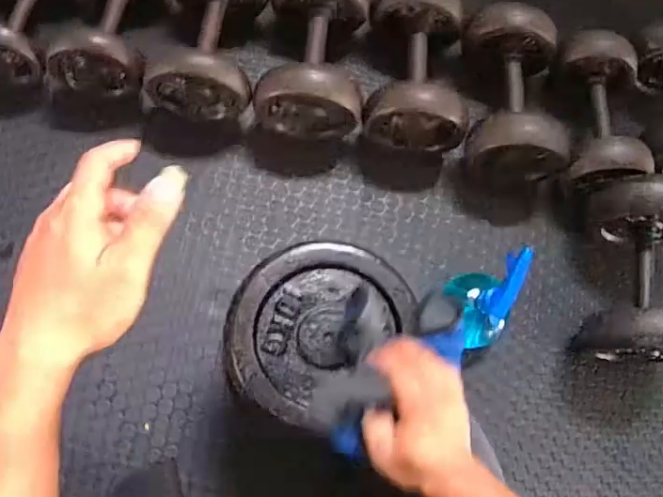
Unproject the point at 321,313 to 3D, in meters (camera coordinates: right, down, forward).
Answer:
(-0.008, 0.060, 0.527)

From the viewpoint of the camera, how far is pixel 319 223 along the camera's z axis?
787 millimetres

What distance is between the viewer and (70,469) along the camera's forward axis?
2.102 feet

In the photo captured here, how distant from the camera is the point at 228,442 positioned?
2.298ft

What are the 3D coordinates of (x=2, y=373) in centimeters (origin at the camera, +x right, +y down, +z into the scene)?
(-16.4, 6.9, 25.6)

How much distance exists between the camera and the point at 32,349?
0.259m

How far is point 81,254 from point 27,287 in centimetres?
3.9

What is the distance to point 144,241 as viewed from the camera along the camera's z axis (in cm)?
28.5

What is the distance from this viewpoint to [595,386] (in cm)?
79.4

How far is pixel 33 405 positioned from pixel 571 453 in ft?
2.449

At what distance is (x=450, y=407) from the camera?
0.460 meters

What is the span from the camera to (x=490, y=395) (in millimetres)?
771

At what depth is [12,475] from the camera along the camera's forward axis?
9.45 inches

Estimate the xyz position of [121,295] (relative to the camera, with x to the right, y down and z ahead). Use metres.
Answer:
(-0.105, 0.026, 0.280)
